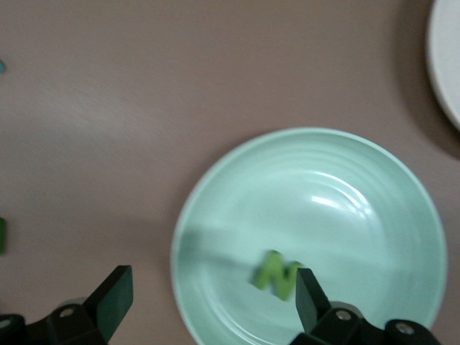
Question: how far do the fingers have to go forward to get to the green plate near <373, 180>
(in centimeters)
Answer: 5.2cm

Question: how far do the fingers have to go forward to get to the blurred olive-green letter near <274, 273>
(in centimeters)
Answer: 4.4cm

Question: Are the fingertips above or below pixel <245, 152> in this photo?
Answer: Below

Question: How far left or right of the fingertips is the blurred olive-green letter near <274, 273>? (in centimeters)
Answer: Right 4.2cm

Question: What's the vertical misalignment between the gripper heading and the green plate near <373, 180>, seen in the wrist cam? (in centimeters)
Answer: Up 5.4cm

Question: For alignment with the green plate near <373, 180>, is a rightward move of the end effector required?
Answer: Yes

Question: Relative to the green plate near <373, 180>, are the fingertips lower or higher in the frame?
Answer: Lower

